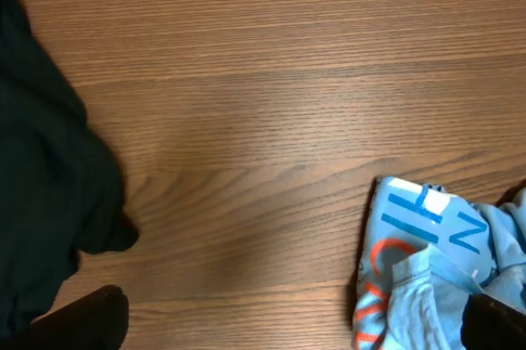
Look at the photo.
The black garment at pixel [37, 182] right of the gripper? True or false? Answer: False.
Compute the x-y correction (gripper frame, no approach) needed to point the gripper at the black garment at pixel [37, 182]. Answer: Left by 8.7 inches and down by 2.3 inches.
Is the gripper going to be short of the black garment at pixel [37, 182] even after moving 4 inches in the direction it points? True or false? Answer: True.
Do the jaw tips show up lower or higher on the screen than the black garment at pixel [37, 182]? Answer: Lower.
